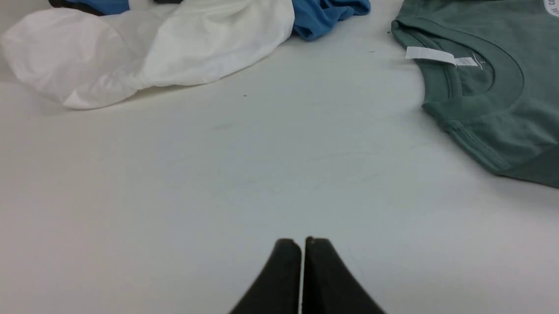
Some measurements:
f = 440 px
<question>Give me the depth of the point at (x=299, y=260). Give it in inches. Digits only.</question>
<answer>4.0</answer>
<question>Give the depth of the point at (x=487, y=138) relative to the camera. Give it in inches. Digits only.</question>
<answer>12.9</answer>
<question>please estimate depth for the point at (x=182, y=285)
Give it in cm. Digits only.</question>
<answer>26.2</answer>
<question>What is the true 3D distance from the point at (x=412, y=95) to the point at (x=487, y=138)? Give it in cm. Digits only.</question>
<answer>8.1</answer>
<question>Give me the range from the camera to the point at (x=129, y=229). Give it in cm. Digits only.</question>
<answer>29.7</answer>
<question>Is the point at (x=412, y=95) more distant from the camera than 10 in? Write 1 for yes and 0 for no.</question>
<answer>1</answer>
